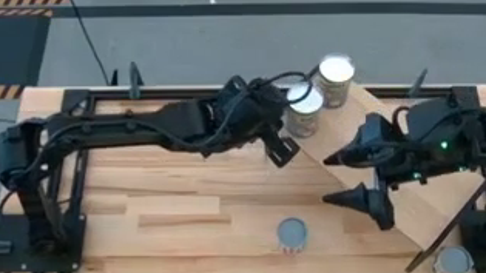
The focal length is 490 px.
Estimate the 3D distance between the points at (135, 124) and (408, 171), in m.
0.39
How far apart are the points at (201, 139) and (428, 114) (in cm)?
32.8
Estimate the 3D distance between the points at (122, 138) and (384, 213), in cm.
38.0
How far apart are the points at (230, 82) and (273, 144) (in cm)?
13.6
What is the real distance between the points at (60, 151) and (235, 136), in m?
0.26
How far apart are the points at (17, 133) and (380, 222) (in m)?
0.52
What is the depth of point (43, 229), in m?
0.89
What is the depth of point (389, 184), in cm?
69.0
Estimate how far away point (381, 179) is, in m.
0.69
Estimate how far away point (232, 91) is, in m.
0.89
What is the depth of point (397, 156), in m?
0.62
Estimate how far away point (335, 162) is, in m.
0.76
